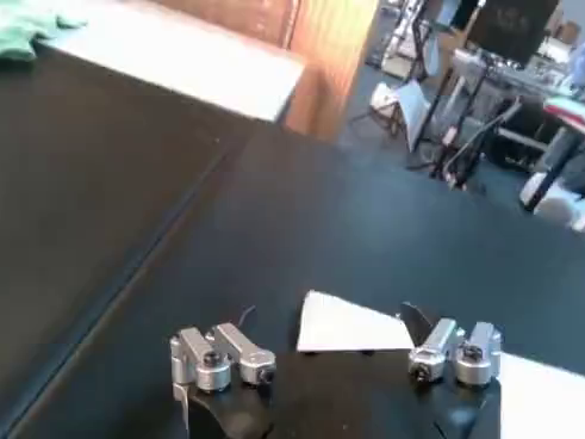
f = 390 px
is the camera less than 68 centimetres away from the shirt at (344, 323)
Yes
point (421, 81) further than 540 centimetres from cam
No
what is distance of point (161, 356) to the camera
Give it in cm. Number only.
23.1
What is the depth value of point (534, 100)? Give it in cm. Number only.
190.8
